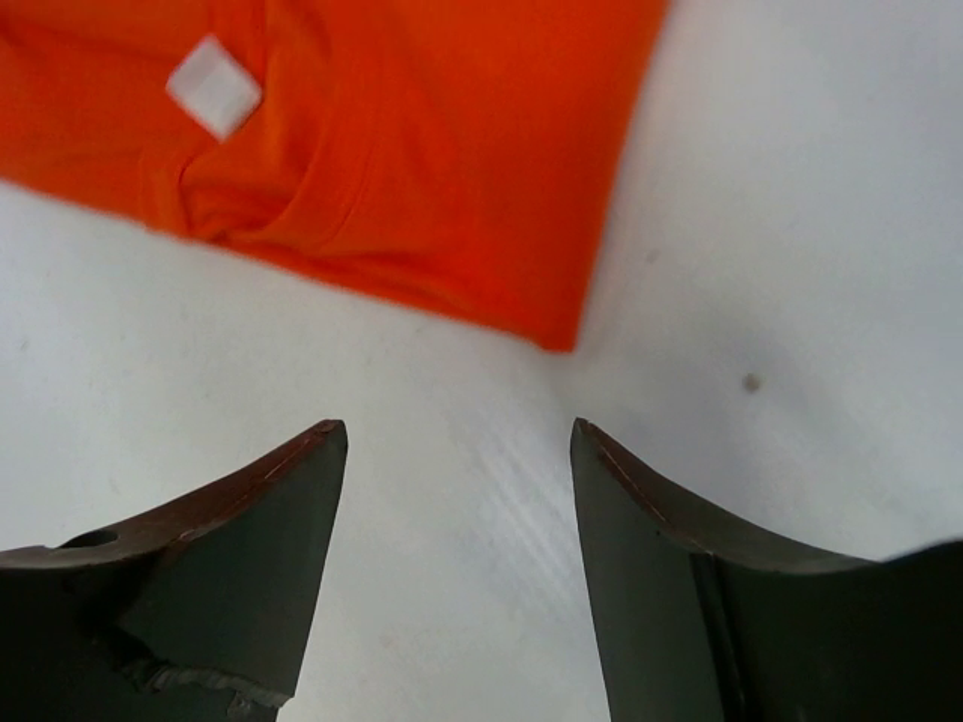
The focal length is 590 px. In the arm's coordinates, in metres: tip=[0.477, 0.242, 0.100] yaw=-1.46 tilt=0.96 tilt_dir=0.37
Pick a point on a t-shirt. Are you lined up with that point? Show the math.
T-shirt: pixel (423, 158)
Spot straight below the gripper: (539, 419)
Gap right in the image: about -0.038 m
Gap up in the image: about 0.096 m
Image right, in the arm's axes = (cos(yaw), sin(yaw)) = (cos(-1.46), sin(-1.46)) = (0.111, -0.994)
Image up, in the arm's axes = (-sin(yaw), cos(yaw)) = (0.994, 0.111)
Move = gap right * image right + gap up * image up = -0.038 * (0.111, -0.994) + 0.096 * (0.994, 0.111) = (0.091, 0.048) m
Target = tip + move = (0.477, 0.242) + (0.091, 0.048) = (0.568, 0.290) m
Distance to move = sqrt(0.091^2 + 0.048^2) = 0.103 m
Lined up (within 0.02 m)? 0.103 >= 0.02, so no
